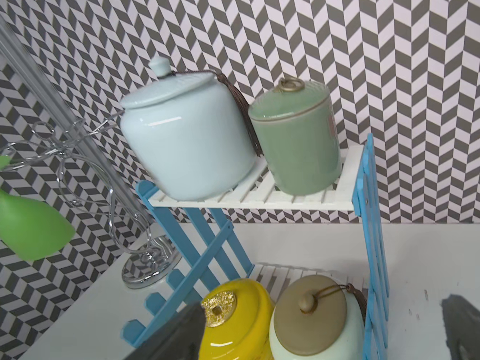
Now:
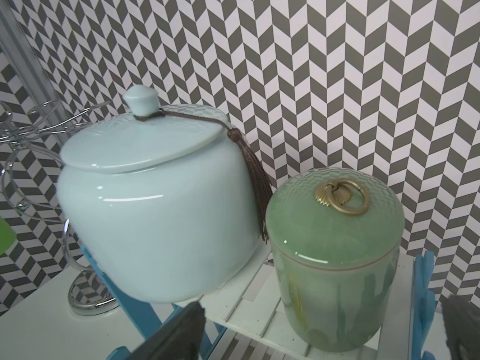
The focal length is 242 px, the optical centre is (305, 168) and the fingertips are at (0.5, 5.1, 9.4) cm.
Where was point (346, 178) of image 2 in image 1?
[291, 78]
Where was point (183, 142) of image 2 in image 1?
[192, 83]
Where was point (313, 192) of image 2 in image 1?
[276, 91]
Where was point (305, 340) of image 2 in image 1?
[291, 194]
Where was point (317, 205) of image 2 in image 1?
[275, 94]
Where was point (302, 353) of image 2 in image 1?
[290, 201]
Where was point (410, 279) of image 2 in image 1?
[361, 157]
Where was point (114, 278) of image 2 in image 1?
[162, 186]
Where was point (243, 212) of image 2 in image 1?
[239, 134]
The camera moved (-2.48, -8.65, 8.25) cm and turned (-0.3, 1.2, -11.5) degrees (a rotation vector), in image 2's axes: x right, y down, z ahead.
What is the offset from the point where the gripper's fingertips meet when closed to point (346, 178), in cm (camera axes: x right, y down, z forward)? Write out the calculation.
Same point in image 1: (291, 78)
Lens distortion: small, but non-square pixels can throw off triangulation
Depth by eye ≈ 14.4 cm
Right of the camera = (x − centre x) × depth / focal length = (346 − 305) × 14.4 / 242 = 2.4 cm
Down from the camera = (y − centre y) × depth / focal length = (178 − 168) × 14.4 / 242 = 0.6 cm
Offset = (right, down, depth) − fingertips = (2.4, 0.6, 14.4) − (0.5, 5.1, 9.4) = (1.9, -4.5, 5.0) cm
Between the fingers? no
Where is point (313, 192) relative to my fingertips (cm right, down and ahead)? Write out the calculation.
Same point in image 1: (276, 91)
Lens distortion: small, but non-square pixels can throw off triangulation
Depth by eye ≈ 14.0 cm
Right of the camera = (x − centre x) × depth / focal length = (313 − 305) × 14.0 / 242 = 0.5 cm
Down from the camera = (y − centre y) × depth / focal length = (192 − 168) × 14.0 / 242 = 1.4 cm
Offset = (right, down, depth) − fingertips = (0.5, 1.4, 14.0) − (0.5, 5.1, 9.4) = (0.0, -3.7, 4.6) cm
Between the fingers? no
